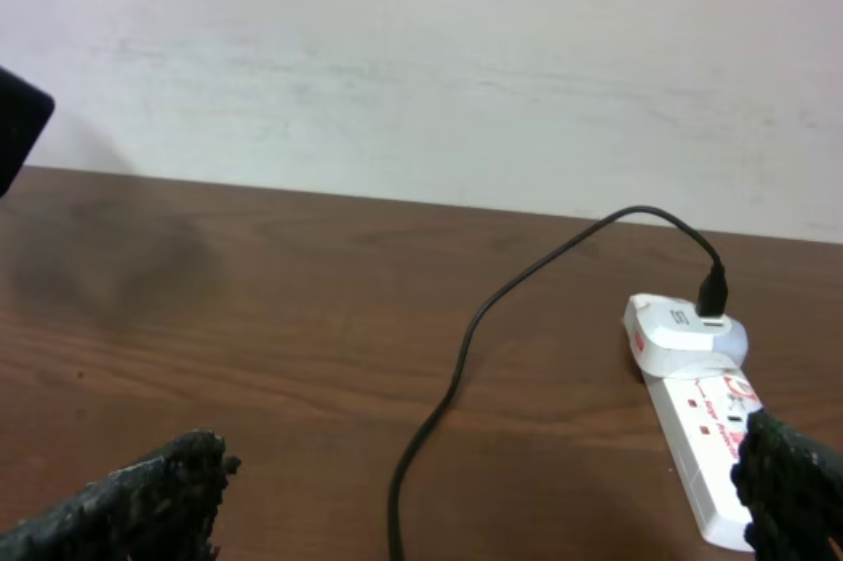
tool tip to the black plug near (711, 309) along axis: 0.26m.
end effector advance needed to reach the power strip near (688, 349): 0.22m.
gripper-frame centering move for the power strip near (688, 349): Right 0.14m and down 0.11m.
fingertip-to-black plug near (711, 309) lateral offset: Right 0.17m.
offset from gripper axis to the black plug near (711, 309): Right 0.17m and down 0.10m.
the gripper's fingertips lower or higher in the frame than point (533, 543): Higher.
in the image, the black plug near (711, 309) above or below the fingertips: Above.
